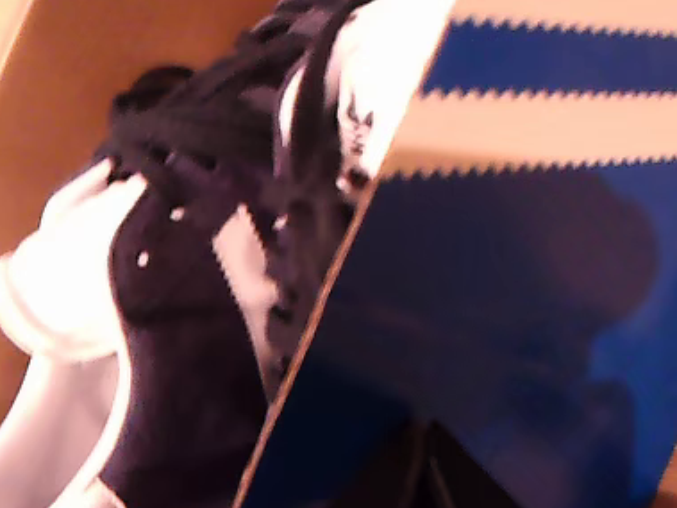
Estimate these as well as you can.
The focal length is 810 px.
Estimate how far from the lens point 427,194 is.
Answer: 4.6 inches
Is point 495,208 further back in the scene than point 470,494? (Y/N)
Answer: Y
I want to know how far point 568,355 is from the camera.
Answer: 5.8 inches
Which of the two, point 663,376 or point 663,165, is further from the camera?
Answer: point 663,376
